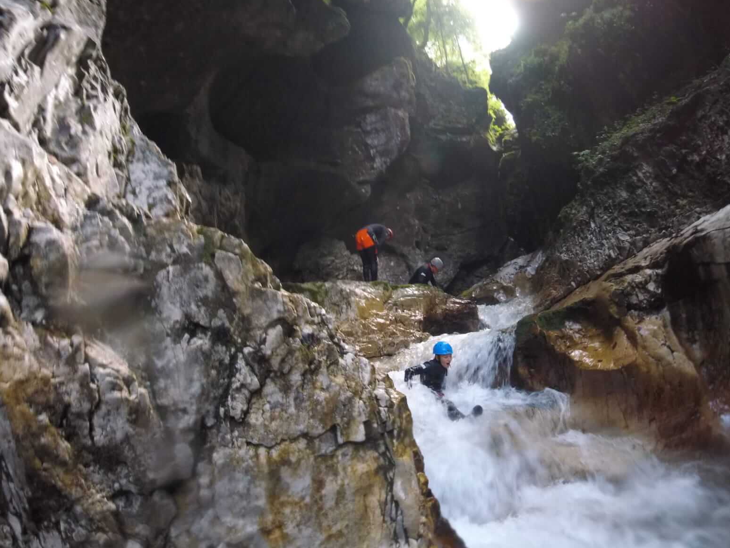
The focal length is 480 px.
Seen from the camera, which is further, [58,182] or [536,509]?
[536,509]

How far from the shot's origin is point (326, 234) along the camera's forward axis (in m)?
16.7

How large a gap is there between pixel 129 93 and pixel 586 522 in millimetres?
10619

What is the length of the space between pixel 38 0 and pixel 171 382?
322 cm

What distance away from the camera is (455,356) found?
8319 millimetres

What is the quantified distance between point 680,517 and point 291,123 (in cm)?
1310

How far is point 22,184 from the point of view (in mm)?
2619

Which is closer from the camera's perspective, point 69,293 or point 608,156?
point 69,293

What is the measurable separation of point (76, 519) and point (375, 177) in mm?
14566

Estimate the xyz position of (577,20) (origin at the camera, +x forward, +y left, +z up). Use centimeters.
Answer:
(1432, -631, 753)

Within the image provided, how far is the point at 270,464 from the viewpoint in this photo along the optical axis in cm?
310

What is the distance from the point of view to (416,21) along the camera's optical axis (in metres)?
21.1

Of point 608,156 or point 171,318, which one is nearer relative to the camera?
point 171,318

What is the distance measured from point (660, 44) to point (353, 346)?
1297 centimetres

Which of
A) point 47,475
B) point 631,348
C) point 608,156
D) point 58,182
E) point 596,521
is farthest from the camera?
point 608,156

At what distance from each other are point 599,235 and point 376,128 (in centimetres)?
784

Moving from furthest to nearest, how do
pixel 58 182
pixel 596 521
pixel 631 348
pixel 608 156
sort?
pixel 608 156 > pixel 631 348 > pixel 596 521 > pixel 58 182

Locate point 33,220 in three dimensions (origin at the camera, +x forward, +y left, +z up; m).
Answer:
(2.62, 1.78, 0.29)

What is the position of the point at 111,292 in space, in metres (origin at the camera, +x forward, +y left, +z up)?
(2.91, 1.52, -0.11)

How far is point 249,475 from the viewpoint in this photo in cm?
302

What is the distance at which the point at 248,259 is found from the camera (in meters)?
3.50

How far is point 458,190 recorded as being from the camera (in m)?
19.6

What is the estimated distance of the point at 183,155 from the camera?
1183 centimetres
